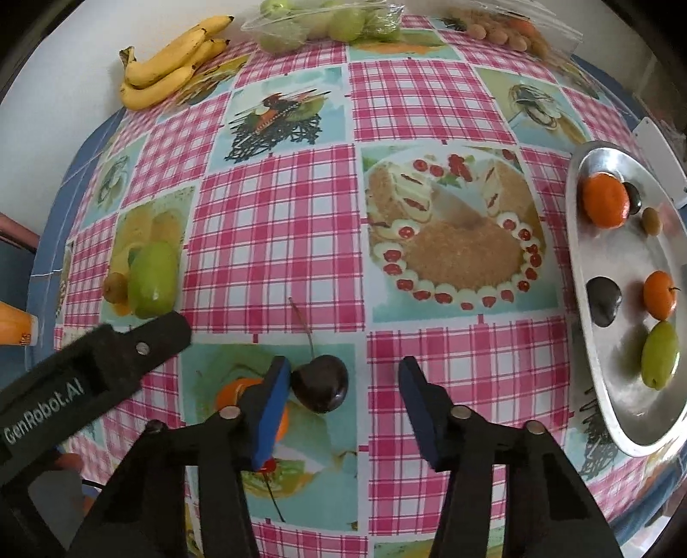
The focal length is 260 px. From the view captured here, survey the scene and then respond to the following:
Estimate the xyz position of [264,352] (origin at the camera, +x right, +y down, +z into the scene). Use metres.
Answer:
(-0.042, 0.032, 0.137)

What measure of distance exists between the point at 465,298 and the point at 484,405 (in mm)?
58

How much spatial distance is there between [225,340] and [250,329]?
1.8 centimetres

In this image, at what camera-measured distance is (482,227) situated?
13.2cm

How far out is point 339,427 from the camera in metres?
0.122

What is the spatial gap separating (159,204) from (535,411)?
309 mm

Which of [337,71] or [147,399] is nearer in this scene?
[147,399]

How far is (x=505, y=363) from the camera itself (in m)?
0.115

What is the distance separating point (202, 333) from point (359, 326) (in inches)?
3.82

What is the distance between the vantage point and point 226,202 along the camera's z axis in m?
0.164

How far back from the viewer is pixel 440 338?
0.124m

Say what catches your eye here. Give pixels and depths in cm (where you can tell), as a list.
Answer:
- dark fruit [634, 195]
- glossy dark cherry [320, 389]: 11.0 cm
- orange tangerine [228, 394]: 11.1 cm
- smaller tangerine [659, 295]
- green mango [660, 354]
- large tangerine [606, 200]

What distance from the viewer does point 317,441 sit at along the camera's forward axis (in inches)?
4.80

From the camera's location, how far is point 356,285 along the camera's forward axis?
5.39 inches

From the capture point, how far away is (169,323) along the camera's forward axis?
0.324 ft

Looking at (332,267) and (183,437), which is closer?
(183,437)

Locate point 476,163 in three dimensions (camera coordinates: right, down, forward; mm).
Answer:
(89, -86, 140)

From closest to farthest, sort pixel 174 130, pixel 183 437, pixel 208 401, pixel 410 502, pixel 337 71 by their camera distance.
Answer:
pixel 183 437 → pixel 410 502 → pixel 208 401 → pixel 337 71 → pixel 174 130
